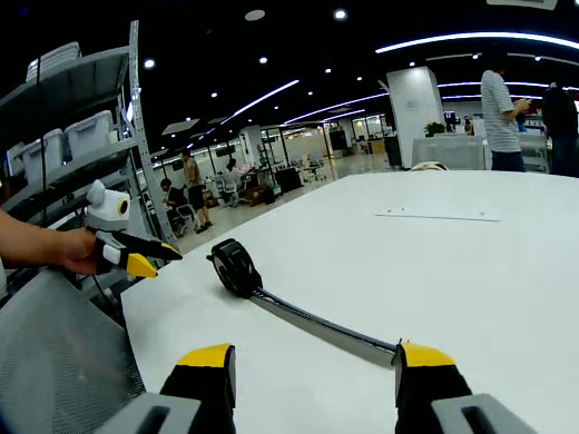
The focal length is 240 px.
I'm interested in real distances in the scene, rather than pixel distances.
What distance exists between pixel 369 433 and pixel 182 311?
1.143ft

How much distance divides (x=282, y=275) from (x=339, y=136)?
5.387m

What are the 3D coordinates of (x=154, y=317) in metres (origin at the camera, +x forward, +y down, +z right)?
(0.354, 0.176, -0.255)

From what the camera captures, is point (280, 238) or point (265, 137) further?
point (265, 137)

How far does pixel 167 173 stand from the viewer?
541.3 cm

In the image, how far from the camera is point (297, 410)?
0.496ft

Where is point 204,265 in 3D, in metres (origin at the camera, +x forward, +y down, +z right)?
(0.536, 0.113, -0.208)

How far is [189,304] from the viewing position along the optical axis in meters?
0.373

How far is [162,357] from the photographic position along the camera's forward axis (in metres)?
0.248

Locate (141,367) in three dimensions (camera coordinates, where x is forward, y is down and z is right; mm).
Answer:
(230, 200, -215)

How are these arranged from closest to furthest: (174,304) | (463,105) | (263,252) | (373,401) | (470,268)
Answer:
(373,401)
(470,268)
(174,304)
(263,252)
(463,105)

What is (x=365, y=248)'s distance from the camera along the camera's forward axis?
0.402 metres

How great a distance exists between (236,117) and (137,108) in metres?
5.232

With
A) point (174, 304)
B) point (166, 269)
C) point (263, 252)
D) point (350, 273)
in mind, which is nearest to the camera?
point (350, 273)

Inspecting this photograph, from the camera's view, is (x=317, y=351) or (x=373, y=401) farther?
(x=317, y=351)

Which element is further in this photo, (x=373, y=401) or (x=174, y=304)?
(x=174, y=304)

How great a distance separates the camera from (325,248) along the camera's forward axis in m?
0.447

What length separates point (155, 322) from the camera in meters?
0.339

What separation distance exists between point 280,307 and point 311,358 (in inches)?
3.84

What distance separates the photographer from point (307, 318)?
25.0cm

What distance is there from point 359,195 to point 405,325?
0.609 m

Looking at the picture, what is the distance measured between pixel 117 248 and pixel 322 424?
33.8 cm

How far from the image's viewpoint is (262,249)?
0.531m
